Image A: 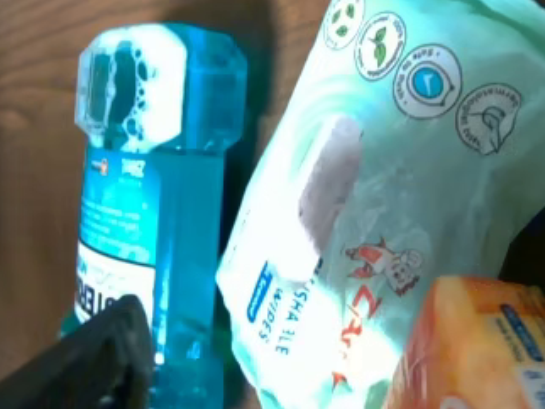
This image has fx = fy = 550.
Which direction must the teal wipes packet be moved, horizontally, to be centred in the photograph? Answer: Left
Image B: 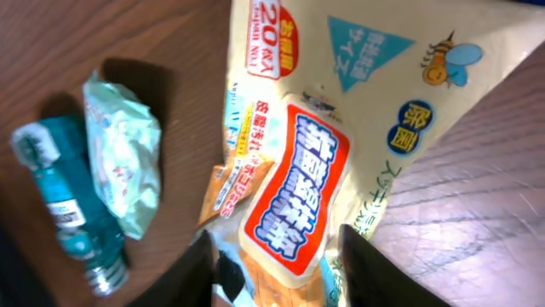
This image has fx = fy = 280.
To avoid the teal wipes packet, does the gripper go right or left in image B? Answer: Right
